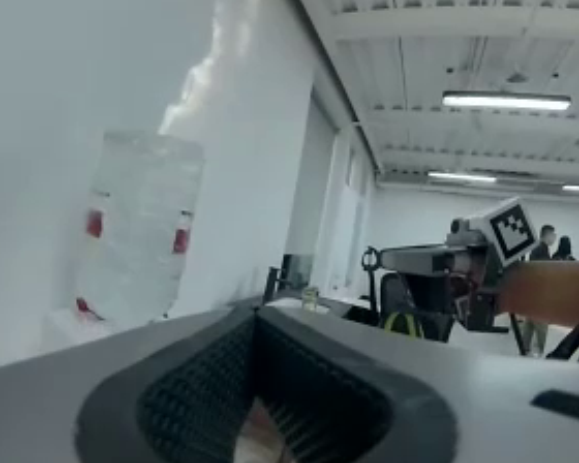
1. What distance is pixel (346, 85) from the camera at? No need to be exact.
around 10 feet
2. What distance is pixel (497, 240) from the camera at? No need to be exact.
around 1 foot
3. What distance is pixel (340, 98) from the camera at? No need to be exact.
around 11 feet
4. What distance is pixel (127, 174) from the camera at? No need to be exact.
around 2 feet
5. What distance is pixel (238, 164) from the camera at? No need to be exact.
around 5 feet
6. What distance is pixel (402, 141) from the camera at? No need to be exact.
around 13 feet
